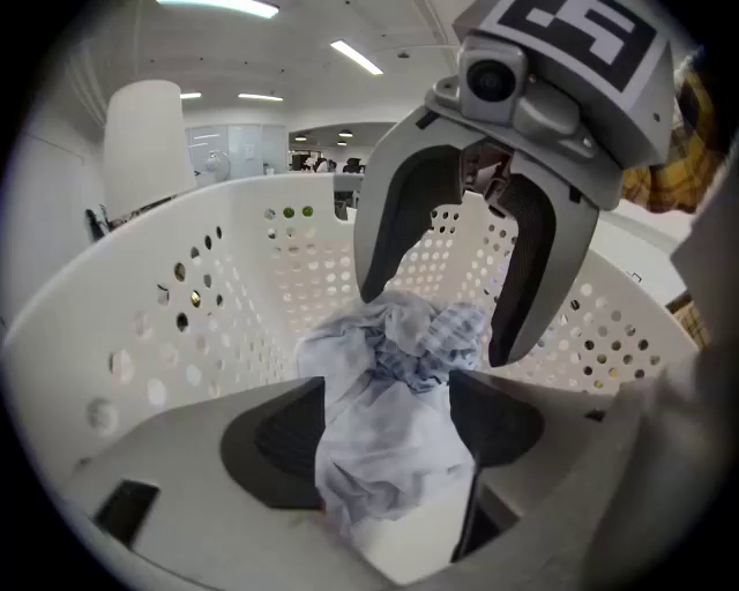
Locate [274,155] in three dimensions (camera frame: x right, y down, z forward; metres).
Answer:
(-3.312, -4.092, 3.984)

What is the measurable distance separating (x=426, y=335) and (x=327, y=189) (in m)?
0.146

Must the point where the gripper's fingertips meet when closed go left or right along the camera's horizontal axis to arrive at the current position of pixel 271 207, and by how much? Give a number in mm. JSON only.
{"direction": "left", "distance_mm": 94}

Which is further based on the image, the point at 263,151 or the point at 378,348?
the point at 263,151

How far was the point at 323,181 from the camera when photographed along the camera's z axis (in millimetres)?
119

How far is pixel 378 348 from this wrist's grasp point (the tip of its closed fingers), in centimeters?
6.5

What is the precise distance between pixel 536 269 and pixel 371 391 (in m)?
0.167

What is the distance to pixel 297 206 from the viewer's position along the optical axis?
4.76 inches

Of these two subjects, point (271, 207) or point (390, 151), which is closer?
point (390, 151)

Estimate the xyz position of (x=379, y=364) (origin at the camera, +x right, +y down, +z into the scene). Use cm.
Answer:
(-0.4, 7.7, 17.1)

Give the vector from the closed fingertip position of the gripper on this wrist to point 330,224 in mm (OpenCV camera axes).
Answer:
(-53, -109, 30)

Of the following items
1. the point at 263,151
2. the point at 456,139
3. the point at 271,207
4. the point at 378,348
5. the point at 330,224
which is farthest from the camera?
the point at 263,151

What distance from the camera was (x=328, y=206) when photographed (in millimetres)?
130

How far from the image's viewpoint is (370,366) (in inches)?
6.37

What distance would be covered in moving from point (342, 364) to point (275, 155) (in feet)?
21.508

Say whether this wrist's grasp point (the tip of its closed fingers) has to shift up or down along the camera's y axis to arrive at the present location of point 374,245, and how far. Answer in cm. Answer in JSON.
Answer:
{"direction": "up", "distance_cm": 8.1}

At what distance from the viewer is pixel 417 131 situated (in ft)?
0.269

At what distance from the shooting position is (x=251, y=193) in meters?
0.104

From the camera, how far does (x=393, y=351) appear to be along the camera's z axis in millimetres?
169

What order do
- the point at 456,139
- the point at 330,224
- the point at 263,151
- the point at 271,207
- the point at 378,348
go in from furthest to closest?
1. the point at 263,151
2. the point at 378,348
3. the point at 330,224
4. the point at 271,207
5. the point at 456,139

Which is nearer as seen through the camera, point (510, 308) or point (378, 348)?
point (510, 308)

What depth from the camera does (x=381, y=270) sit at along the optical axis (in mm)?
112

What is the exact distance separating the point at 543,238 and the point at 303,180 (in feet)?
0.541

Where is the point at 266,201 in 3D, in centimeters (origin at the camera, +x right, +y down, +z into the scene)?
(-9.0, -6.8, 11.0)

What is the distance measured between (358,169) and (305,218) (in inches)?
137.65

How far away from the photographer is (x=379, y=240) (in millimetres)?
105

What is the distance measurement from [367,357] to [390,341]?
28 millimetres
